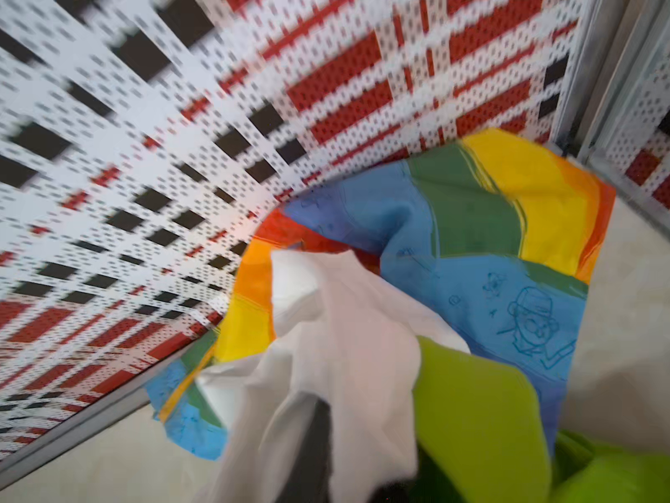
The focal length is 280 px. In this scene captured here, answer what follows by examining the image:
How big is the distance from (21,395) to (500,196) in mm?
589

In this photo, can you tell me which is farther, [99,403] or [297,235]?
[99,403]

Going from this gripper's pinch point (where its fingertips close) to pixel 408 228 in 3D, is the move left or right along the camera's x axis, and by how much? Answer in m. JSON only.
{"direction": "right", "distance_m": 0.044}

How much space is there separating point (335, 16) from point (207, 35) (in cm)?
7.2

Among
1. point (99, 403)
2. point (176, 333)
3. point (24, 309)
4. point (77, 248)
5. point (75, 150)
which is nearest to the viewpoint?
point (75, 150)

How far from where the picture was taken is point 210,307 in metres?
0.383

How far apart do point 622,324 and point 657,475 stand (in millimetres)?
95

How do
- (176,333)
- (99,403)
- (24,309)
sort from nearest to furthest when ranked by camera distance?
(24,309) < (176,333) < (99,403)

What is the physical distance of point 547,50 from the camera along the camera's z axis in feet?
0.707

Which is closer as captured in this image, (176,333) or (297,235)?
(297,235)

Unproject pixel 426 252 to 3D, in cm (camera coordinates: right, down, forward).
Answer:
(5.8, 0.0, 17.5)

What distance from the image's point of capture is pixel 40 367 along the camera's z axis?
1.156 ft

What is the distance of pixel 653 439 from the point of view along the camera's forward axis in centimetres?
17.8

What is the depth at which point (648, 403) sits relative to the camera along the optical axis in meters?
0.184

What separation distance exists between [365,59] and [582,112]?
0.221 meters

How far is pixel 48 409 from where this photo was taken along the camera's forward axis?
0.442 meters

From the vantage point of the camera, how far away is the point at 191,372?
0.323 m

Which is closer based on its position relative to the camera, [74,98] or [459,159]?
[74,98]

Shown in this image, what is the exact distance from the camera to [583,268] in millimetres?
185

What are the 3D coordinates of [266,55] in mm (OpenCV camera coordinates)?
(-40, -110, 168)

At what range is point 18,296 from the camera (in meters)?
0.256

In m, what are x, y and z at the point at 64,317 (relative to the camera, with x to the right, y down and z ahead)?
(-0.274, 0.063, 0.299)

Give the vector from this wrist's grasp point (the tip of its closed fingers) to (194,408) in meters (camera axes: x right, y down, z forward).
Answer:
(-0.135, 0.091, 0.180)

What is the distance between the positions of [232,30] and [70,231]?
0.190m

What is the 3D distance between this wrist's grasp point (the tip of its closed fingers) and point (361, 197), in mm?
141

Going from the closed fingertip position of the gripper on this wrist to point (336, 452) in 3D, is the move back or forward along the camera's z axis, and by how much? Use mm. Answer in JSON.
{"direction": "back", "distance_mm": 33}
